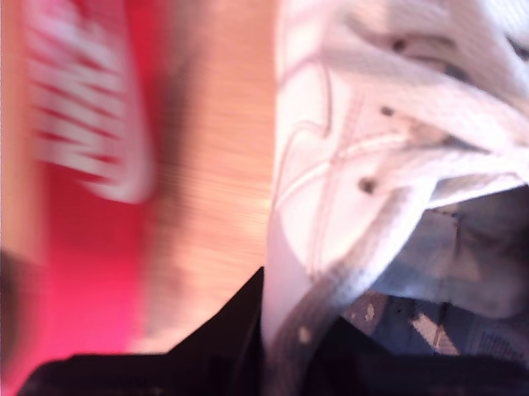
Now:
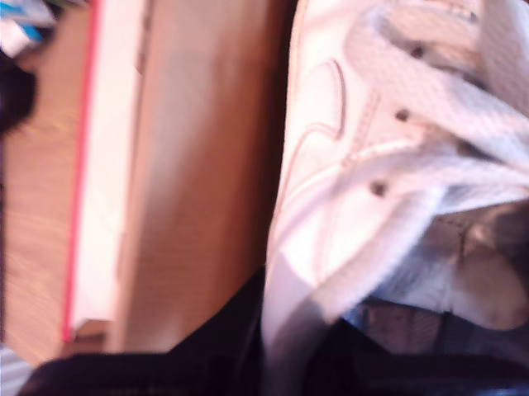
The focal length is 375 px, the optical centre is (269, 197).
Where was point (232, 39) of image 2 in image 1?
out of view
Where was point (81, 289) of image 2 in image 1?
out of view
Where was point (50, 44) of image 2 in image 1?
out of view
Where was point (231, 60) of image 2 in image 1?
out of view
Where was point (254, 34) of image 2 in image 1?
out of view
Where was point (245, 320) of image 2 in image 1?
on the gripper
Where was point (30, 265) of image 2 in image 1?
out of view
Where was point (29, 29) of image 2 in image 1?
out of view
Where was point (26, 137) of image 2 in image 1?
out of view
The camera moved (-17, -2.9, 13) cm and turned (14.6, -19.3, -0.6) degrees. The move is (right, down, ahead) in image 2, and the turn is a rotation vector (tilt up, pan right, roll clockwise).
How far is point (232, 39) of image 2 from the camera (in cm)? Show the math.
In image 1: out of view, so can't triangulate
Estimated depth: about 15.9 cm
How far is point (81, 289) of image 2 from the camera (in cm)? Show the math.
In image 1: out of view, so can't triangulate
Estimated depth: about 30.8 cm
